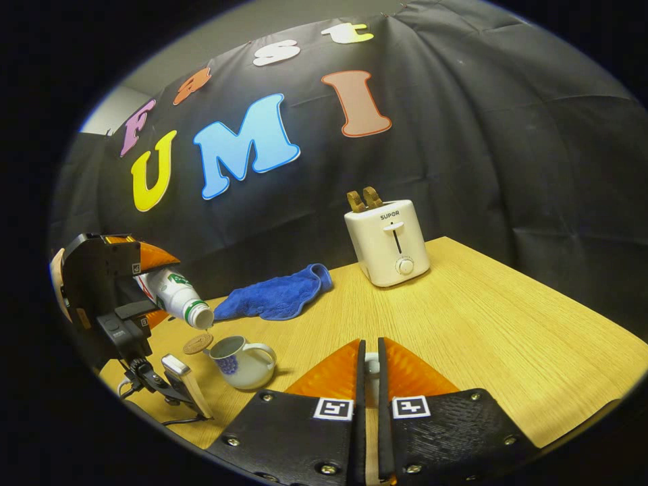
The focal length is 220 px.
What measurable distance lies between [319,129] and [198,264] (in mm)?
666

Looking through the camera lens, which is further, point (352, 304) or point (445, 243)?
point (445, 243)

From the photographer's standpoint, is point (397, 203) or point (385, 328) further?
point (397, 203)

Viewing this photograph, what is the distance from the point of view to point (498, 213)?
41.4 centimetres

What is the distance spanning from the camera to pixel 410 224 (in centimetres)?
36.0

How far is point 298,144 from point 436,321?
62.2cm

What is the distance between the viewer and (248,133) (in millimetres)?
596

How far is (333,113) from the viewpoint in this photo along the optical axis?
567 millimetres

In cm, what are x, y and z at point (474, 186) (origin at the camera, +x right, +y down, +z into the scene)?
(39.7, -18.1, 46.0)

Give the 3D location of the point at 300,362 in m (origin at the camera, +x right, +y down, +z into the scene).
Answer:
(-0.039, 0.174, 0.243)

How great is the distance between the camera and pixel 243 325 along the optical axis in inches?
16.81

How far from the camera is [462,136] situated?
17.49 inches

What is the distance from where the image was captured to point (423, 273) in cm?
37.6

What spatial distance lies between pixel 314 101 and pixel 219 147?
0.359 metres

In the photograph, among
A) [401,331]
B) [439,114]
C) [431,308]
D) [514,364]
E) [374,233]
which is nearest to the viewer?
[514,364]

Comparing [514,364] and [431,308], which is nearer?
[514,364]

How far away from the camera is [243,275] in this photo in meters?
0.700

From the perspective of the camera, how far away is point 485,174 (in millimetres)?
418

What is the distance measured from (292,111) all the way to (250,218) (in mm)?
411

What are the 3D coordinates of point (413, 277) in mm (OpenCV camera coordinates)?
(172, 77, 387)

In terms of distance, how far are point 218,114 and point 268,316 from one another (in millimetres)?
784

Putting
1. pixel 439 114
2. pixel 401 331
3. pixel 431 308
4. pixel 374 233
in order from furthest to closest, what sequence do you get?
pixel 439 114
pixel 374 233
pixel 431 308
pixel 401 331

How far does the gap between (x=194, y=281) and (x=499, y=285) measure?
91.9 centimetres
